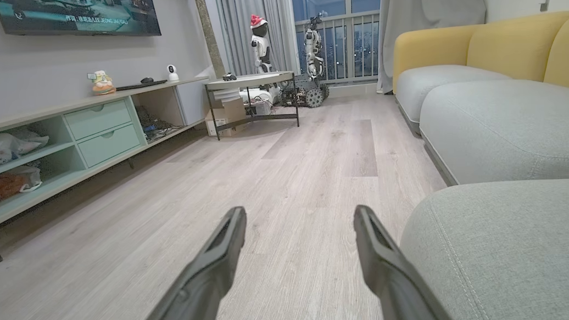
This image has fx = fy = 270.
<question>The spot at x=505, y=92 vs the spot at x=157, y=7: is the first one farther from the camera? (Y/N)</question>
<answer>N</answer>
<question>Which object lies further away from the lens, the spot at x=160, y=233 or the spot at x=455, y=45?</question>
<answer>the spot at x=455, y=45</answer>
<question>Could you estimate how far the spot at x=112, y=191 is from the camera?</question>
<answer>1.63 m</answer>
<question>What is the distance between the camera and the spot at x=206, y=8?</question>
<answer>2.73 m</answer>
